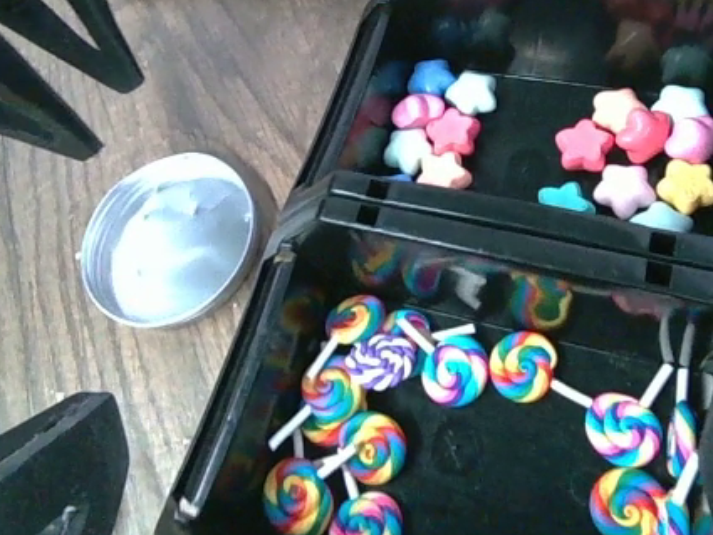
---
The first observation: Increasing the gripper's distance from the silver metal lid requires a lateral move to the right.
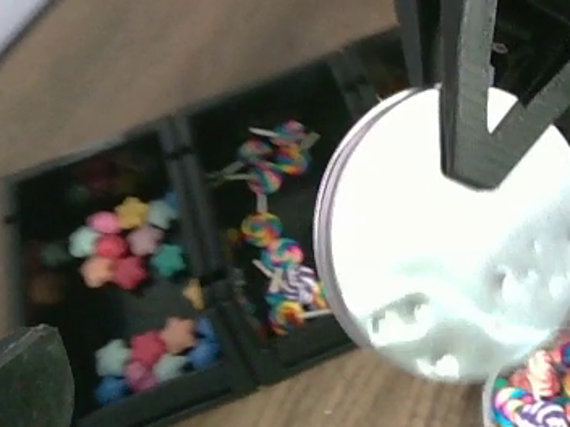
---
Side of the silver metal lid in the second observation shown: right.
